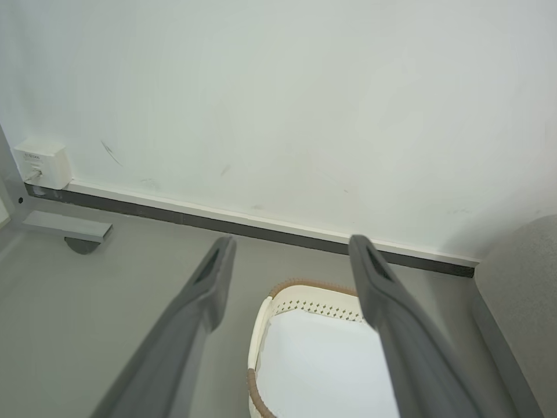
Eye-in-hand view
Question: Report the depth value at the point at (212, 194).
1) 70.8 cm
2) 154.1 cm
3) 335.7 cm
Answer: 1

Question: How far does the point at (62, 363) lie from the point of view of this shot?
1) 45.5 cm
2) 22.6 cm
Answer: 1

Question: How far away does the point at (275, 126) sit from the point where this was shot?
1) 114.1 cm
2) 59.7 cm
Answer: 2

Question: In this picture, how far from the camera is the point at (248, 166)?
1) 37.8 cm
2) 65.6 cm
Answer: 2

Question: I'm trying to figure out if the point at (27, 368) or the point at (468, 105) is closer to the camera. Which?
1) the point at (468, 105)
2) the point at (27, 368)
Answer: 2

